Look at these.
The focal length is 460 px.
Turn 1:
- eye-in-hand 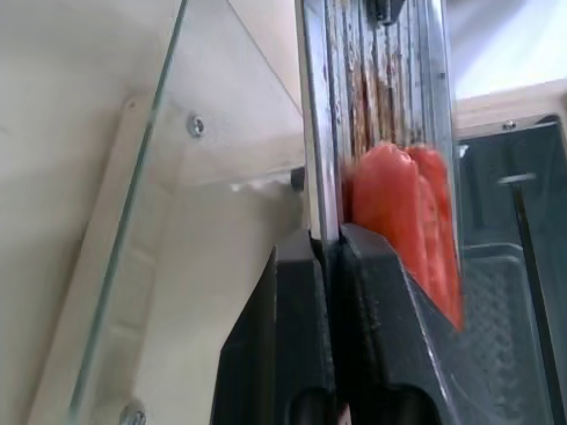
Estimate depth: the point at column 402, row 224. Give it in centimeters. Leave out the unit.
9.7
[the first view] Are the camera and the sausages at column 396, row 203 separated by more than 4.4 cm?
yes
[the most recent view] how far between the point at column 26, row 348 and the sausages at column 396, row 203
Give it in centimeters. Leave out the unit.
12.3
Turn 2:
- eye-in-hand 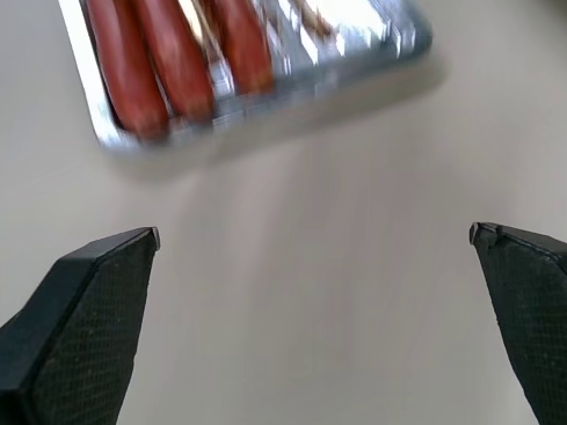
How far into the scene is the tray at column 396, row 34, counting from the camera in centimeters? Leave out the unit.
19.9
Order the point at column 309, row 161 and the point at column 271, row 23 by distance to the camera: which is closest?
point at column 309, row 161
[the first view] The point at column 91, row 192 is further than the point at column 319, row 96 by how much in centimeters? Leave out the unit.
8.7
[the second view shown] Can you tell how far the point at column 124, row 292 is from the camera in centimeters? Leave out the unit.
8.3
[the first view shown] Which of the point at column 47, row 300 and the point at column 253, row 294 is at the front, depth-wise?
point at column 253, row 294
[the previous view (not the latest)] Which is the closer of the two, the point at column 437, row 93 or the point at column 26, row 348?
point at column 26, row 348
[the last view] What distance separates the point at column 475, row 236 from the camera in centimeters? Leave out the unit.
10.1
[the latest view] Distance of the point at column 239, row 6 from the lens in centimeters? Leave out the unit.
19.1
